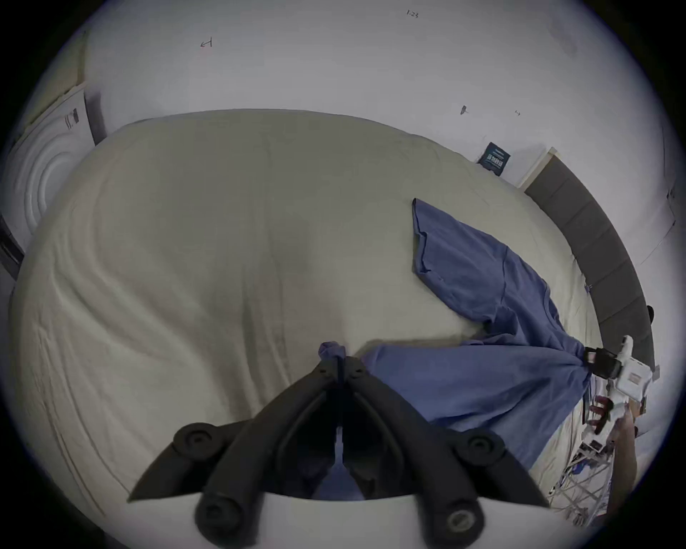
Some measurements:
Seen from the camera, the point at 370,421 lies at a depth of 7 cm.
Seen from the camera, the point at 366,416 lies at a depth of 7 cm.
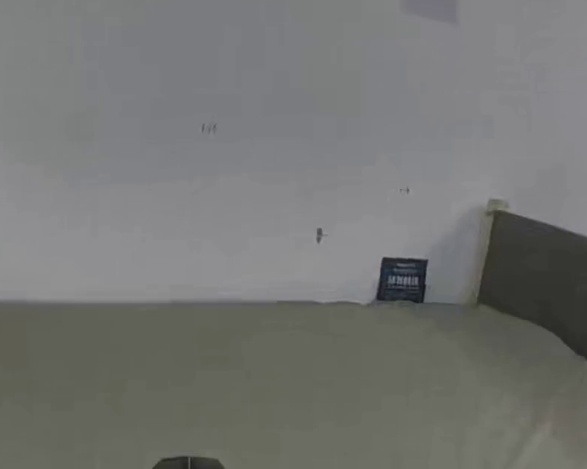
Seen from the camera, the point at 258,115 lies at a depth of 113 cm.
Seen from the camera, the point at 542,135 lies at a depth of 143 cm.
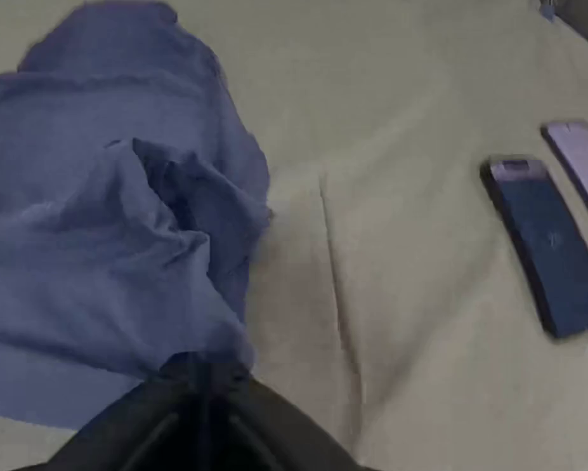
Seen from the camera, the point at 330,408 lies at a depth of 17 cm.
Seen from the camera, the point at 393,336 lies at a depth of 20 cm.
